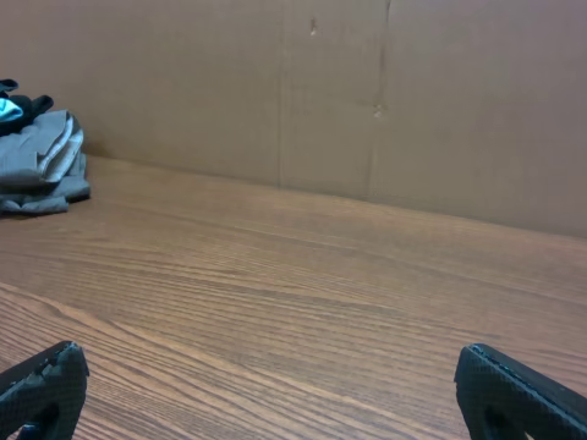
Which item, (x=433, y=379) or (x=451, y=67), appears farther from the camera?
(x=451, y=67)

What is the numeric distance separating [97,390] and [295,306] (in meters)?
0.191

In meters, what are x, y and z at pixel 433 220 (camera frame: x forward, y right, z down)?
(0.592, 0.204, 0.001)

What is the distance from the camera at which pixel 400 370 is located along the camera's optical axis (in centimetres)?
33.5

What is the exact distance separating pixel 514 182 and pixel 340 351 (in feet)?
1.270

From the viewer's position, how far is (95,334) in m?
0.347

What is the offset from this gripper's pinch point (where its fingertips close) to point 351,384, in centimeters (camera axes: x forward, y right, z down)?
(22.5, 5.2, 9.7)

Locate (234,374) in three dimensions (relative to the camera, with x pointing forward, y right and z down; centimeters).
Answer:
(32.0, -4.8, 12.6)

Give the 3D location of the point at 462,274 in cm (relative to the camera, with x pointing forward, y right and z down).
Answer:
(47.0, 19.5, 6.3)

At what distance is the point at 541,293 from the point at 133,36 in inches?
26.90

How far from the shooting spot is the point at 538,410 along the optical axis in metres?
0.070

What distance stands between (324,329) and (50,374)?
0.314 metres

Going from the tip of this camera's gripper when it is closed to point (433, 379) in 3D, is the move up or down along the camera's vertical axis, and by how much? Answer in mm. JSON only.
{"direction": "down", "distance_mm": 96}

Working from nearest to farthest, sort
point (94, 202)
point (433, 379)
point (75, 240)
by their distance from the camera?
point (433, 379) → point (75, 240) → point (94, 202)

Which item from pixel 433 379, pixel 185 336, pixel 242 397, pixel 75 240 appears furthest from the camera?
pixel 75 240

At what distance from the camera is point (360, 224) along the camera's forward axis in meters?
0.568

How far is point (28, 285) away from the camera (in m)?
0.402

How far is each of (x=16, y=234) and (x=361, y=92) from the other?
50.7 centimetres

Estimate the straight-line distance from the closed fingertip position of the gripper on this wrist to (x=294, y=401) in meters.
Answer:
0.231

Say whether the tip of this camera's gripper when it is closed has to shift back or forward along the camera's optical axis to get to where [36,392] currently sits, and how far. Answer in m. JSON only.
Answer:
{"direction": "back", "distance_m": 0.022}

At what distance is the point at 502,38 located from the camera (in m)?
0.503

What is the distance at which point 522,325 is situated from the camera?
1.298 ft

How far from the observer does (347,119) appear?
23.66 inches

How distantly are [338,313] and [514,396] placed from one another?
0.324 m

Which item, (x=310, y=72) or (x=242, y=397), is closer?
(x=242, y=397)

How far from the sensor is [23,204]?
52.0 cm

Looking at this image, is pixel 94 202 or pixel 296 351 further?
pixel 94 202
